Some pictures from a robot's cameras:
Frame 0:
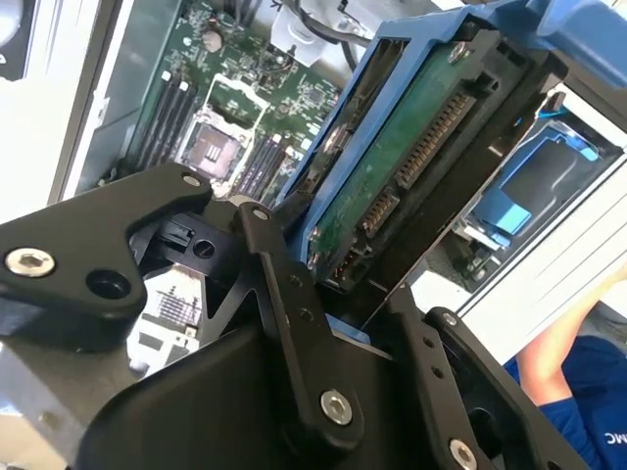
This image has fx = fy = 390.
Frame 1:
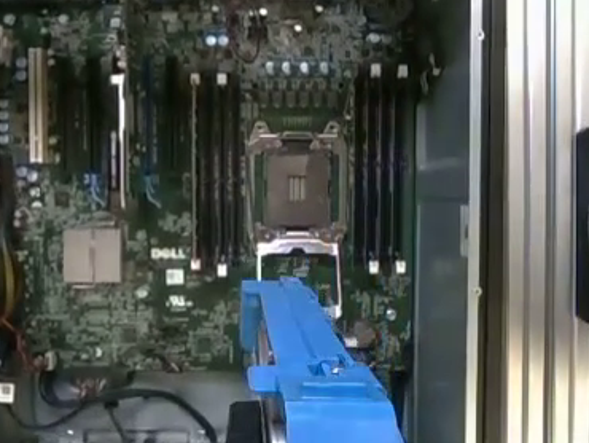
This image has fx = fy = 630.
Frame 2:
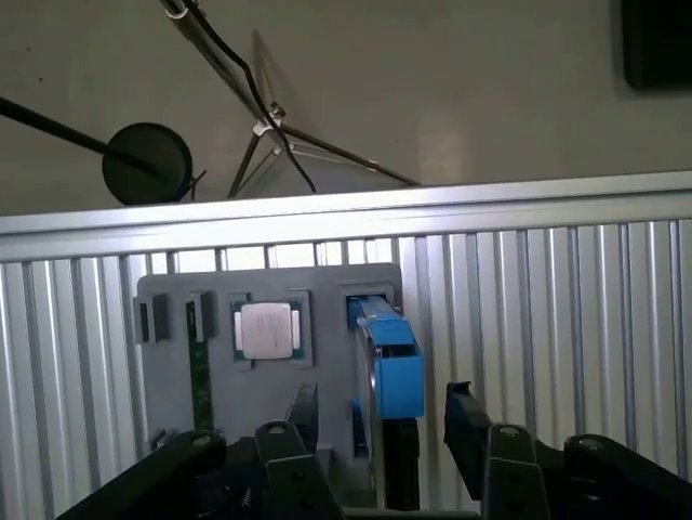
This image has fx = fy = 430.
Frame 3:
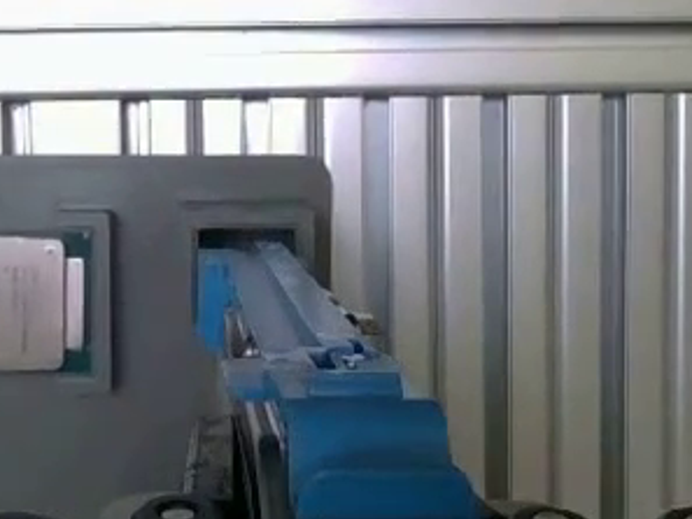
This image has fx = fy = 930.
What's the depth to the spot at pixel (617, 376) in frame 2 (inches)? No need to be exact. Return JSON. {"value_in": 13}
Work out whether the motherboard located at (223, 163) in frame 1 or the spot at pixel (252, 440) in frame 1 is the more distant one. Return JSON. {"value": "motherboard located at (223, 163) in frame 1"}
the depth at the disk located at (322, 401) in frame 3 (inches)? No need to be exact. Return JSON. {"value_in": 5}
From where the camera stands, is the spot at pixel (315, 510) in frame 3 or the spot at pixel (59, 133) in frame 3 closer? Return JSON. {"value": "spot at pixel (315, 510) in frame 3"}
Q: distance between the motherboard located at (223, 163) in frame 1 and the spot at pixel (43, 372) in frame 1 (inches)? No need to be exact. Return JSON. {"value_in": 9}
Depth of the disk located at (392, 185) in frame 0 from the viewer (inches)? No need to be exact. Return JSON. {"value_in": 4}
